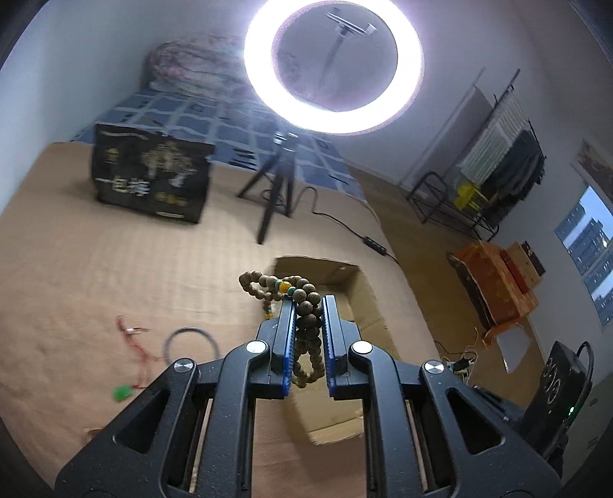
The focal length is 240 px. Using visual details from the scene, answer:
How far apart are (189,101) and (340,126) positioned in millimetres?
819

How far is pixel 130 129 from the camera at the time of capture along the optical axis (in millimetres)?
259

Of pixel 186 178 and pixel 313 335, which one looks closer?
pixel 313 335

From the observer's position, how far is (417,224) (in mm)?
1757

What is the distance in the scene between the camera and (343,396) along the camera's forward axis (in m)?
0.063

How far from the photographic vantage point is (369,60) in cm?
26.3

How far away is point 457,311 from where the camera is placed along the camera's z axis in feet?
3.920

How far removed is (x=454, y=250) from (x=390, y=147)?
1072mm

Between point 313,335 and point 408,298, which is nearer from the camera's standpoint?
point 313,335

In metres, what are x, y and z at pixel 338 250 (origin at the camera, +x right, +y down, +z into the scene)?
(0.069, 0.019, 0.523)

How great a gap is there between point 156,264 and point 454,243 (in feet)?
7.518

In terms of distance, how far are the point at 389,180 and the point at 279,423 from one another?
2.231m

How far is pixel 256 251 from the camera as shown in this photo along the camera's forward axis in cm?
41.7

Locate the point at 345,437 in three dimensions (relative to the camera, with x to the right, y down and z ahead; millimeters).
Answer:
(42, 219, 193)

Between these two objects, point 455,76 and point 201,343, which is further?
point 455,76

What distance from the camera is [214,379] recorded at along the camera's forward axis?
63 millimetres

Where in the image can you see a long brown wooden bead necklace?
(307, 330)

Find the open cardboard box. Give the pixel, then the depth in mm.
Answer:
(364,291), 389 mm

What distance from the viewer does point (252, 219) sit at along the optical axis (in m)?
0.468
